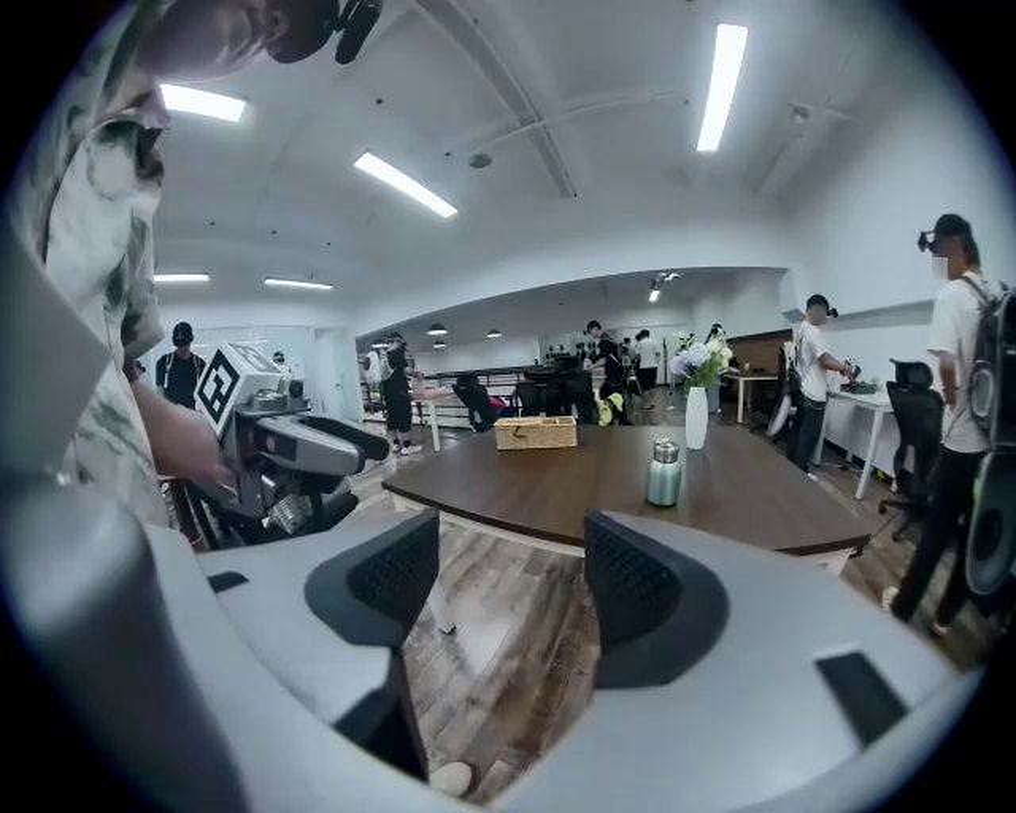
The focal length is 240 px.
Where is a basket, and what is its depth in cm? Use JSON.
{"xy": [535, 434], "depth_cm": 88.6}
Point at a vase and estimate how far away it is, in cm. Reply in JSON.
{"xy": [697, 418], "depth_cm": 68.0}
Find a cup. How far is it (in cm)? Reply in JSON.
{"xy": [665, 475], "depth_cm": 43.8}
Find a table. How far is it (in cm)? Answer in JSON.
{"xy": [540, 500], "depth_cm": 53.6}
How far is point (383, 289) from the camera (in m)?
4.463
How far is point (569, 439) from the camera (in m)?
0.880
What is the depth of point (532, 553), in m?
1.274
